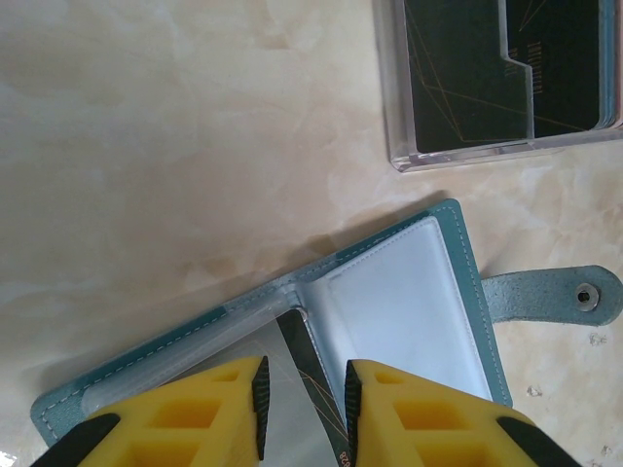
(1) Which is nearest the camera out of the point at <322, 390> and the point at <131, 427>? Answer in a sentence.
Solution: Weighing the point at <322, 390> against the point at <131, 427> for camera distance, the nearer is the point at <131, 427>.
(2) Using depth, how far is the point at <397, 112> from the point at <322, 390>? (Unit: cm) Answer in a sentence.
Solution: The segment joining the point at <397, 112> and the point at <322, 390> has a length of 10.4cm.
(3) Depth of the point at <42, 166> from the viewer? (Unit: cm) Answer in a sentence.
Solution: The point at <42, 166> sits 10.4cm from the camera.
